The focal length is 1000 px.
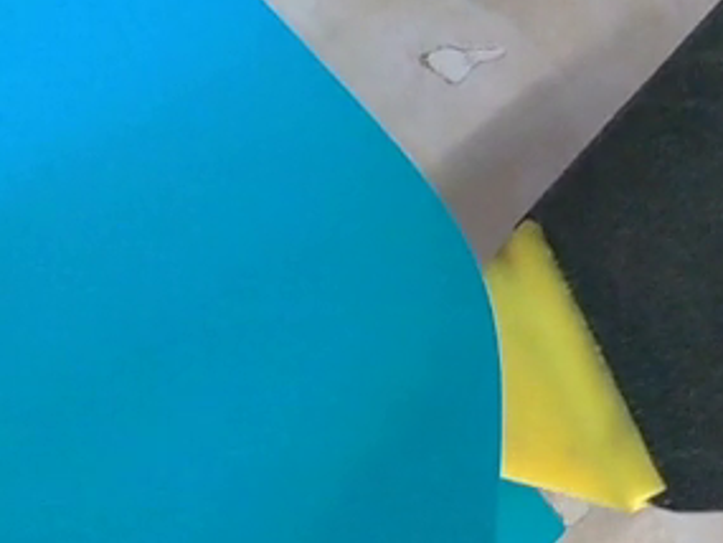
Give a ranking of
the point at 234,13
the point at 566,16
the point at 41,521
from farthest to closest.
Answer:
the point at 566,16, the point at 234,13, the point at 41,521

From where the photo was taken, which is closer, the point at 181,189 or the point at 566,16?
the point at 181,189

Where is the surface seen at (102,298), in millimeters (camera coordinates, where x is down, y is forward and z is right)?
(4, 143, -35)

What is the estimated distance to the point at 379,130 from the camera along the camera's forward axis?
0.165 meters

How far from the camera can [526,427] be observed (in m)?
0.114

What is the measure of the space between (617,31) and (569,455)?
0.356ft

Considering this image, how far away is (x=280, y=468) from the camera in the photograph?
147 millimetres

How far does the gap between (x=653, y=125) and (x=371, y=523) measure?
0.078 m

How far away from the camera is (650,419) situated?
4.06 inches

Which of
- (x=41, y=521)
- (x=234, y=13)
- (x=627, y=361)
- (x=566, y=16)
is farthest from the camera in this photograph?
(x=566, y=16)

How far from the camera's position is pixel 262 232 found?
0.154 metres

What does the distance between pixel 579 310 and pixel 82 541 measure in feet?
0.240

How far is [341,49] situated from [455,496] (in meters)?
0.075

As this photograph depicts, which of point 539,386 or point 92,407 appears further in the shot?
point 92,407

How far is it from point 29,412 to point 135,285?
0.87 inches

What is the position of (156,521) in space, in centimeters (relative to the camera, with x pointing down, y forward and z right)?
(3.4, 13.9, -2.7)

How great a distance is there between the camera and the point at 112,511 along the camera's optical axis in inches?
5.40

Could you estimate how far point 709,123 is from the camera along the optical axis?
9.7 centimetres

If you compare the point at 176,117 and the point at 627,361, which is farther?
the point at 176,117

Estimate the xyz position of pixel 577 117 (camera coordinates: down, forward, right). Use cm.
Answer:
(-2.8, 18.2, 4.0)

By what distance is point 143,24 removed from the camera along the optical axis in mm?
153

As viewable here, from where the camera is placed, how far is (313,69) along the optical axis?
0.162m
